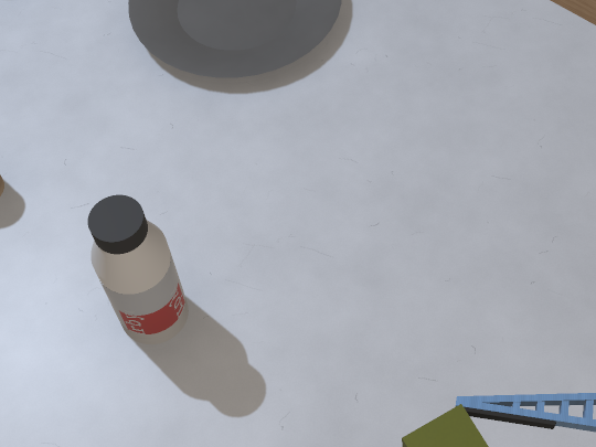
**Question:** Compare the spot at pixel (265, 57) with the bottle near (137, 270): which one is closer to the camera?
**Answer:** The bottle near (137, 270).

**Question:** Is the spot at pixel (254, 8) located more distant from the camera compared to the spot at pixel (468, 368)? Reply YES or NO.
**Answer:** YES.

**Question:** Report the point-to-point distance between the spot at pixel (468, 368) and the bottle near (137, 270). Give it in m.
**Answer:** Approx. 0.210 metres.

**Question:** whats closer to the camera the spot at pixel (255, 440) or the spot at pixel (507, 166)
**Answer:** The spot at pixel (255, 440).

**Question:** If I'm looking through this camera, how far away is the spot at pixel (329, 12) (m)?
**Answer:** Approx. 0.713 metres.

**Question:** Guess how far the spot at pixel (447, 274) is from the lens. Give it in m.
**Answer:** Approx. 0.603 metres.

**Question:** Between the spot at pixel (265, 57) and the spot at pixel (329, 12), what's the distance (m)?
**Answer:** Approx. 0.065 metres.

